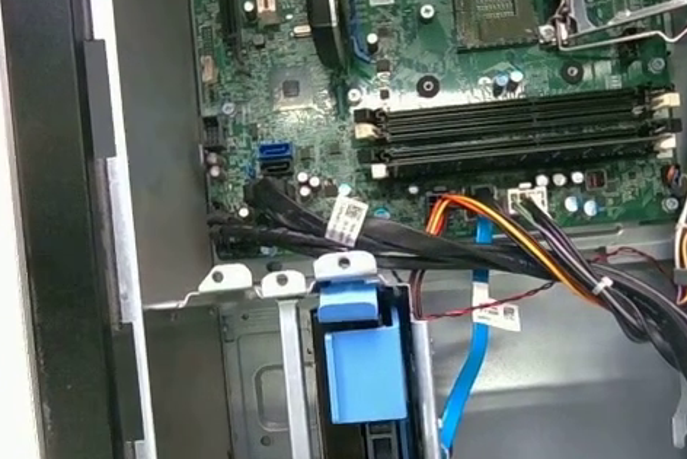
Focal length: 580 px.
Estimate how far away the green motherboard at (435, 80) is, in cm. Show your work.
Physical span ≈ 24.1 cm
Endpoints: (201, 80), (670, 80)
Apparent span = 670 − 201 = 469 px
Depth = focal length × physical span ÷ apparent span = 580 × 24.1 ÷ 469 = 29.8 cm
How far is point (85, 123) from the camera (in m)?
0.15
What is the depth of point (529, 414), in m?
0.32
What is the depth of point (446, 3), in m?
0.30
